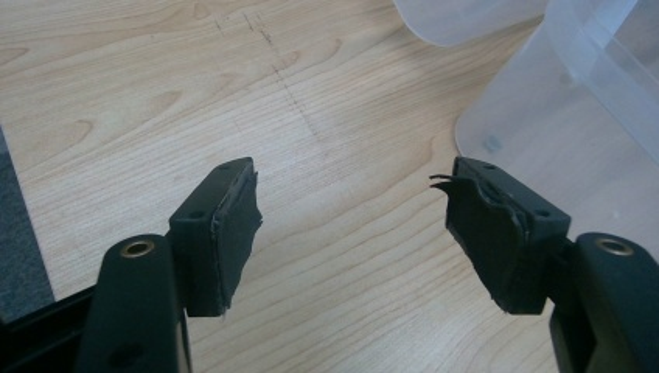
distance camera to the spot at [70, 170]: 17.8 centimeters
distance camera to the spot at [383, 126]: 22.0 centimeters
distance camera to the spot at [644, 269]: 6.2 centimeters
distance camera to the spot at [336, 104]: 22.0 centimeters
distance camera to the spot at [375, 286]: 18.1 centimeters
